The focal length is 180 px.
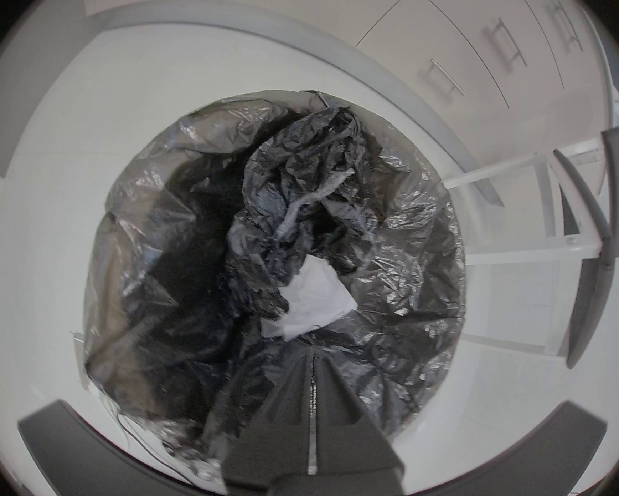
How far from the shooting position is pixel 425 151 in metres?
0.569

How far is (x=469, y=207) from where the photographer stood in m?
0.716

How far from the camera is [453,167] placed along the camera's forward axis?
66.9 cm

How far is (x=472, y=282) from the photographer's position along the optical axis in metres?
0.671

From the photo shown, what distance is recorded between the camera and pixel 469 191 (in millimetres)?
744

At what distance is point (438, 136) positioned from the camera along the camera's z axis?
0.594m

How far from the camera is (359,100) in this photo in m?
0.447

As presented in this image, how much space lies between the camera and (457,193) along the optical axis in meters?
0.661

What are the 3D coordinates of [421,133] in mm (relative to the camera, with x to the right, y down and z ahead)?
(427, -443, 576)
